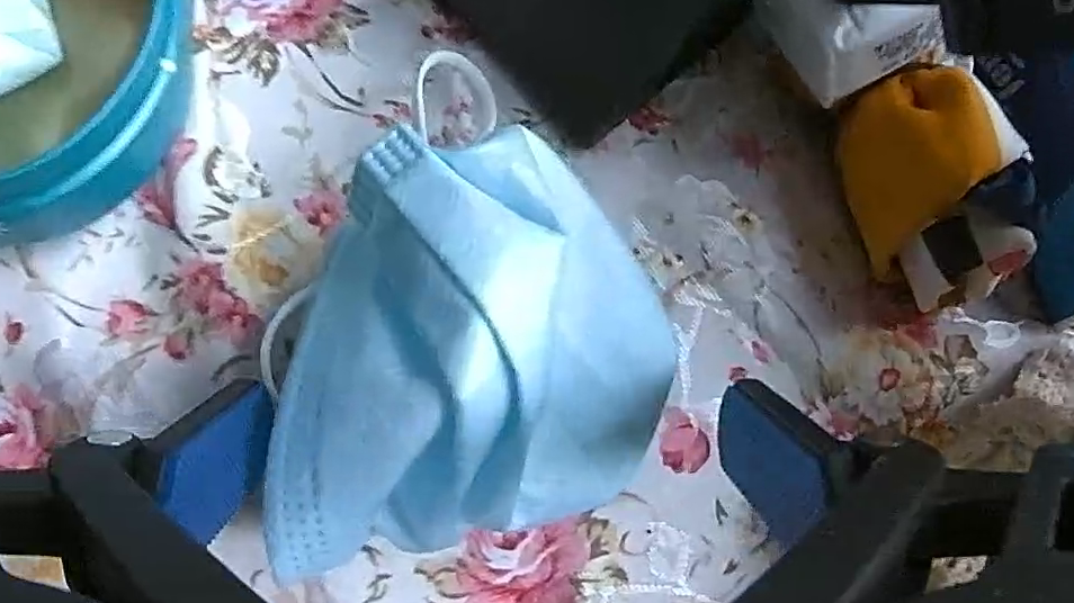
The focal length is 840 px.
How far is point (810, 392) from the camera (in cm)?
20.3
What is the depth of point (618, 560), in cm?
17.5
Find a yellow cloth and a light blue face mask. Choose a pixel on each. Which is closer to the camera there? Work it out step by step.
Yellow cloth: at (922, 132), depth ≈ 19.6 cm
Light blue face mask: at (484, 350), depth ≈ 13.0 cm
Compare the depths: 13.0 < 19.6
Answer: light blue face mask
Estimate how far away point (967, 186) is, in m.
0.186
